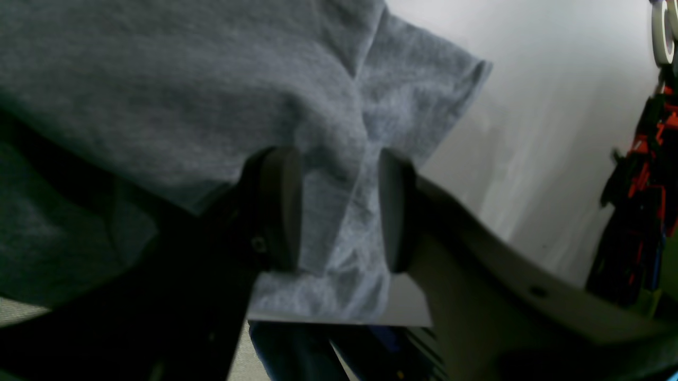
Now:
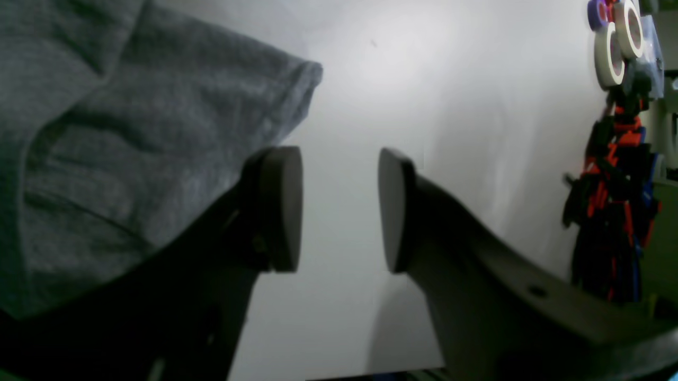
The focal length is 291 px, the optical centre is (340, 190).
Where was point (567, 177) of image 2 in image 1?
[615, 153]
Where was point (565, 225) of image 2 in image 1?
[602, 205]
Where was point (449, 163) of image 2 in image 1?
[499, 123]
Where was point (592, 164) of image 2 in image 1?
[640, 142]
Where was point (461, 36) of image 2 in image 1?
out of view
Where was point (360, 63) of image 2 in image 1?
out of view
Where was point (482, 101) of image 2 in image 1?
[543, 56]
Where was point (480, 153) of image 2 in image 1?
[531, 116]
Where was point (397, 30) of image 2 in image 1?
out of view
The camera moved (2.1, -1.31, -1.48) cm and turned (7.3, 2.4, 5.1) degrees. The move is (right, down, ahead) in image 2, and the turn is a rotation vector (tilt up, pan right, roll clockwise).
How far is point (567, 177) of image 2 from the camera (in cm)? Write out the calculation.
In image 1: (615, 153)
Lens distortion: small
With the camera's turn undone = (615, 153) rotated by (-7.3, -2.4, -5.1) degrees = (587, 168)
Disparity in x = 587 - 567 = 20 px
Pixels from centre = 587 - 340 = 247 px
Depth = (focal length * move right - pixels from centre * move ahead) / disparity = (291 * 2.1 - 247 * (-1.48)) / 20 = (611.1 - (-365.56)) / 20 = 976.66 / 20 = 48.8 cm
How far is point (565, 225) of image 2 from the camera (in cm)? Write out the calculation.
In image 1: (602, 205)
Lens distortion: small
With the camera's turn undone = (602, 205) rotated by (-7.3, -2.4, -5.1) degrees = (585, 219)
Disparity in x = 585 - 565 = 20 px
Pixels from centre = 585 - 340 = 245 px
Depth = (focal length * move right - pixels from centre * move ahead) / disparity = (291 * 2.1 - 245 * (-1.48)) / 20 = (611.1 - (-362.6)) / 20 = 973.7 / 20 = 48.7 cm
